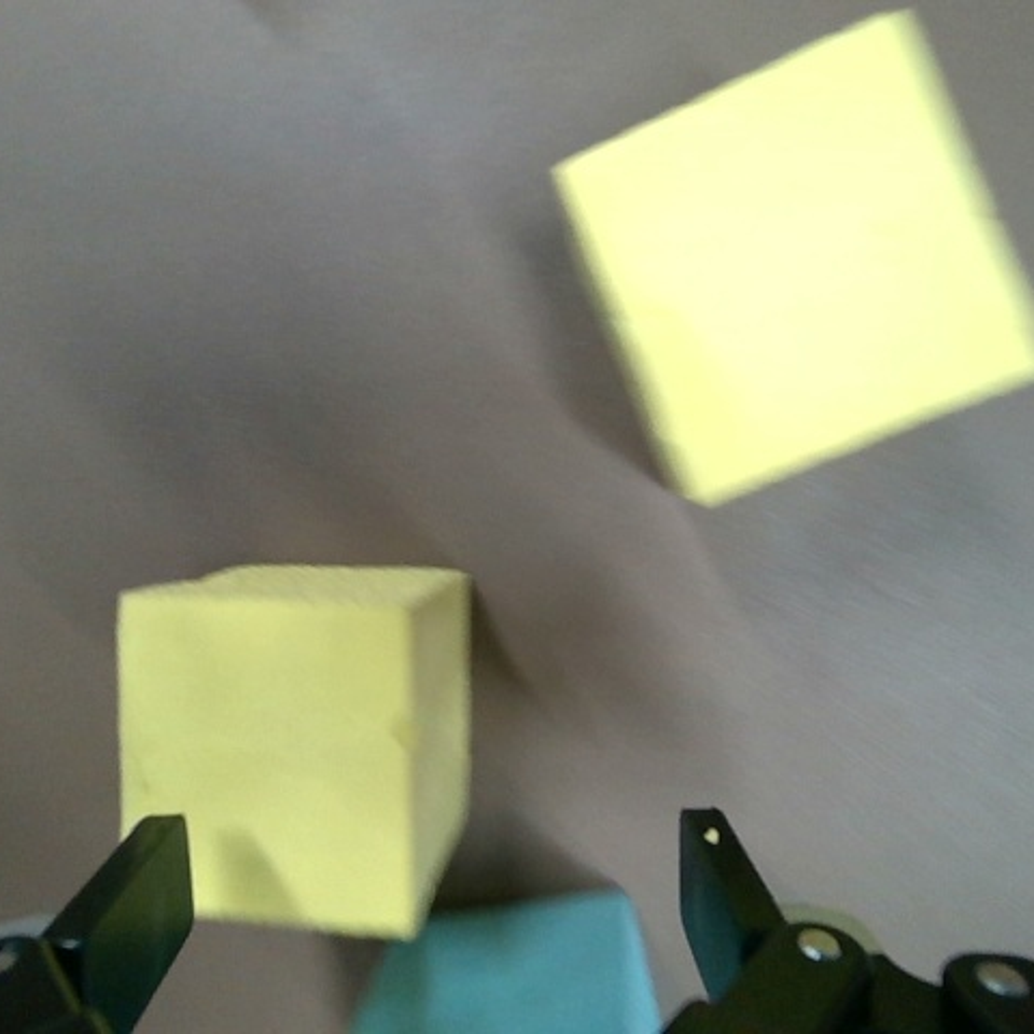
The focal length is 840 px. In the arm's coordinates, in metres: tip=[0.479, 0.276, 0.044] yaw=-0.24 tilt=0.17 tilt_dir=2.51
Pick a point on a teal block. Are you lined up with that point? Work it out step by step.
Teal block: pixel (507, 968)
Spot straight below the gripper: (437, 823)
Error right in the picture ≈ 0.010 m
Error up in the picture ≈ -0.041 m
Picture right, in the arm's axes = (cos(yaw), sin(yaw)) = (cos(-0.24), sin(-0.24)) = (0.971, -0.238)
Picture up, in the arm's axes = (-sin(yaw), cos(yaw)) = (0.238, 0.971)
Move = error right × picture right + error up × picture up = 0.010 × (0.971, -0.238) + (-0.041) × (0.238, 0.971) = (0.000, -0.042) m
Goal = tip + move = (0.479, 0.276) + (0.000, -0.042) = (0.479, 0.234) m
Length of the move = √(0.000² + (-0.042)²) = 0.042 m
Lined up (within 0.02 m)? 0.042 ≥ 0.02, so no
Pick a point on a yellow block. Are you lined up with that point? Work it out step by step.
Yellow block: pixel (298, 746)
Spot straight below the gripper: (437, 823)
Error right in the picture ≈ -0.021 m
Error up in the picture ≈ 0.021 m
Picture right, in the arm's axes = (cos(yaw), sin(yaw)) = (cos(-0.24), sin(-0.24)) = (0.971, -0.238)
Picture up, in the arm's axes = (-sin(yaw), cos(yaw)) = (0.238, 0.971)
Move = error right × picture right + error up × picture up = -0.021 × (0.971, -0.238) + 0.021 × (0.238, 0.971) = (-0.015, 0.025) m
Goal = tip + move = (0.479, 0.276) + (-0.015, 0.025) = (0.464, 0.301) m
Length of the move = √((-0.015)² + 0.025²) = 0.029 m
Lined up (within 0.02 m)? 0.029 ≥ 0.02, so no
